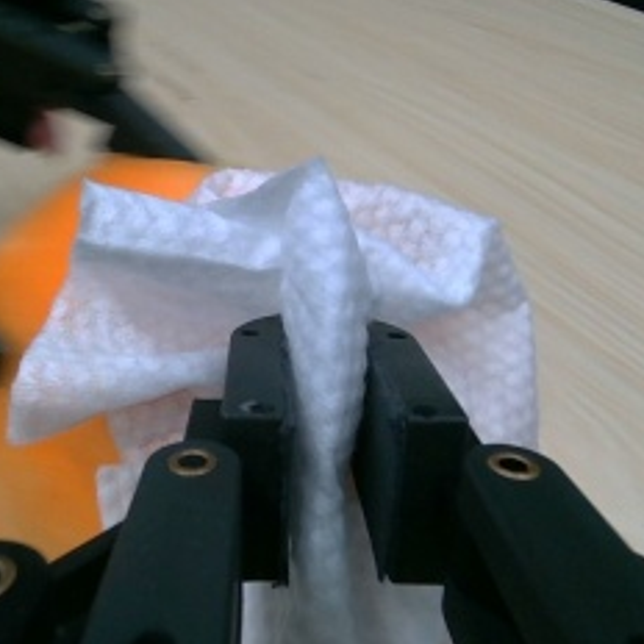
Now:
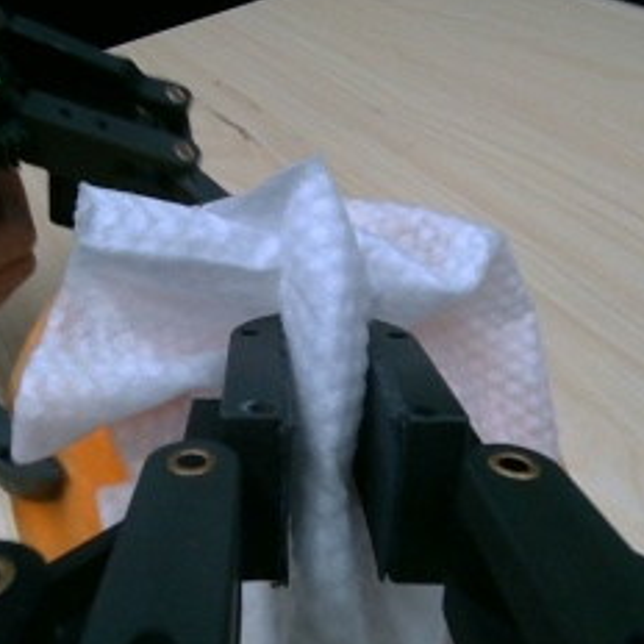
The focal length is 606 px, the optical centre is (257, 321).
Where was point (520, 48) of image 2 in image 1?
[454, 20]
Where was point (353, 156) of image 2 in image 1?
[290, 119]
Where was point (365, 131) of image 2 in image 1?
[302, 95]
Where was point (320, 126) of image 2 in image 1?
[259, 88]
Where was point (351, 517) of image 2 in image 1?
moved
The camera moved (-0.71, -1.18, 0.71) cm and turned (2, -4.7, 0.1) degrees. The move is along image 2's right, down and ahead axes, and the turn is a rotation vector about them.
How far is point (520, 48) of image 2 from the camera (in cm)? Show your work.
Match in image 1: (454, 20)
Lens distortion: small
Corrected for the turn = (454, 20) rotated by (-2, 4.7, -0.1) degrees = (506, 37)
Parallax in x = 506 - 520 = -14 px
Pixels from centre = 506 - 257 = 249 px
Depth = (focal length · move right - pixels from centre · move ahead) / parallax = (606 · (-0.71) - 249 · 0.71) / (-14) = (-430.26 - 176.79) / (-14) = -607.05 / (-14) = 43.4 cm
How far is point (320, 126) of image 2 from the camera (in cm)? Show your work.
Match in image 1: (259, 88)
Lens distortion: small
Corrected for the turn = (259, 88) rotated by (-2, 4.7, -0.1) degrees = (308, 111)
Parallax in y = 111 - 126 = -15 px
Pixels from centre = 111 - 321 = -210 px
Depth = (focal length · move down - pixels from centre · move ahead) / parallax = (606 · (-1.18) - (-210) · 0.71) / (-15) = (-715.08 - (-149.1)) / (-15) = -565.98 / (-15) = 37.7 cm
